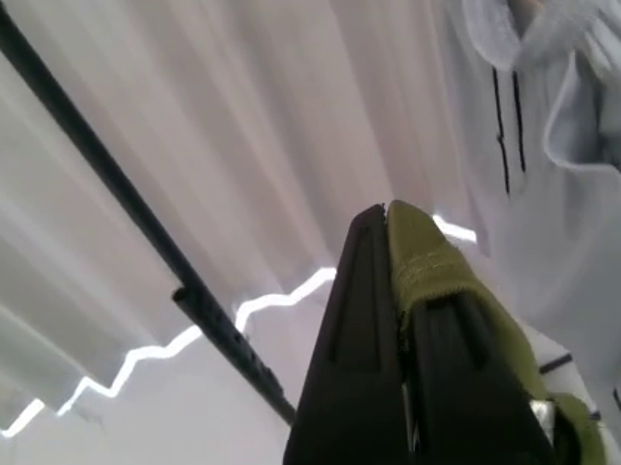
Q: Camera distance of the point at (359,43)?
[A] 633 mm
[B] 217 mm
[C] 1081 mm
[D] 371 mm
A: [C] 1081 mm
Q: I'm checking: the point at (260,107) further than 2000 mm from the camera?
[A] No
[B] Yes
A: [A] No
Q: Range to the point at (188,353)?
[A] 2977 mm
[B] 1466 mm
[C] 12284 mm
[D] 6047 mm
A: [B] 1466 mm
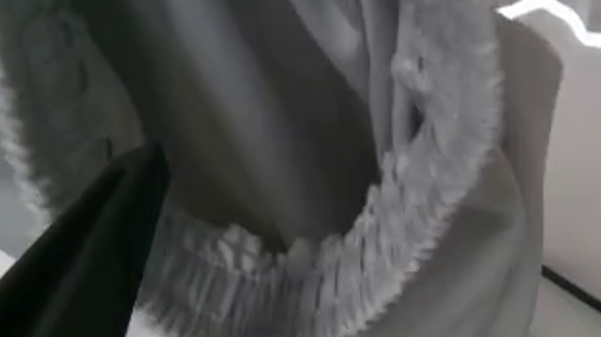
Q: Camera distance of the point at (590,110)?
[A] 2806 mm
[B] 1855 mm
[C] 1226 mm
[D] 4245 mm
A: [C] 1226 mm
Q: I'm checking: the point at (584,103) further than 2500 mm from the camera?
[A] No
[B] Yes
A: [A] No
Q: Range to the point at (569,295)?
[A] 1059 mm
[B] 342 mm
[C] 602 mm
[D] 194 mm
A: [A] 1059 mm
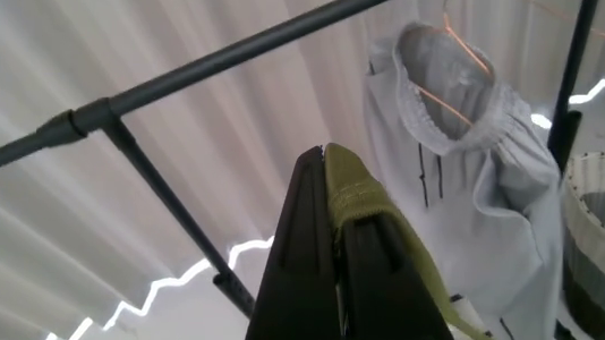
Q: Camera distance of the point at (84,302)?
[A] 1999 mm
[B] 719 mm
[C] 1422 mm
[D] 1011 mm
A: [C] 1422 mm
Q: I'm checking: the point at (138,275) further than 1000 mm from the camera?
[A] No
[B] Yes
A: [B] Yes
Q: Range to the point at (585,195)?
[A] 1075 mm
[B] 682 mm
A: [A] 1075 mm
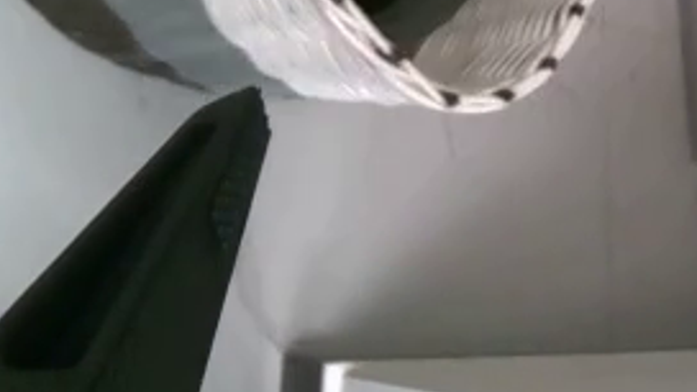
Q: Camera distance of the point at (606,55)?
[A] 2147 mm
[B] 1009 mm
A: [B] 1009 mm
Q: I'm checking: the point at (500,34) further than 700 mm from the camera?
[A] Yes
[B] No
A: [B] No
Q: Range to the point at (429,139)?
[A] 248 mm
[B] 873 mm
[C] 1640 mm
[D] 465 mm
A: [B] 873 mm
